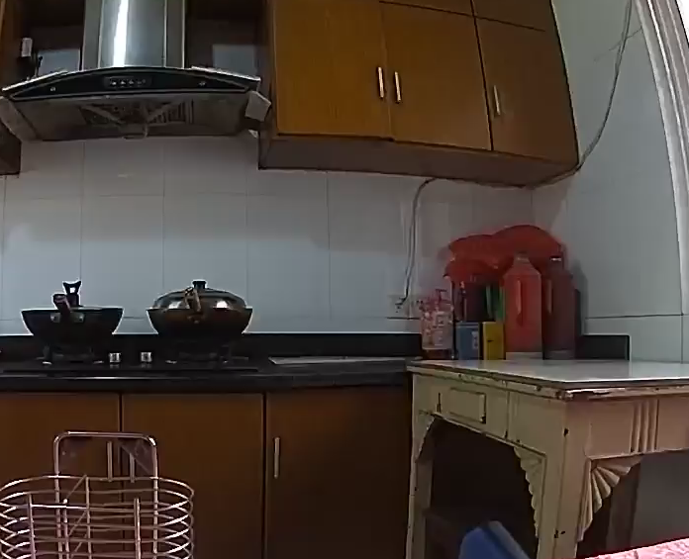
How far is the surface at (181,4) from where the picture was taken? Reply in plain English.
By my estimate, the surface at (181,4) is 6.2 ft from the camera.
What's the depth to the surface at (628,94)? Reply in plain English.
Measured from the camera, the surface at (628,94) is 5.9 ft away.
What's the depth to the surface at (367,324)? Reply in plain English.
The surface at (367,324) lies at roughly 7.2 ft from the camera.
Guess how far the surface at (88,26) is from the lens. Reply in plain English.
Seen from the camera, the surface at (88,26) lies at a depth of 5.9 ft.
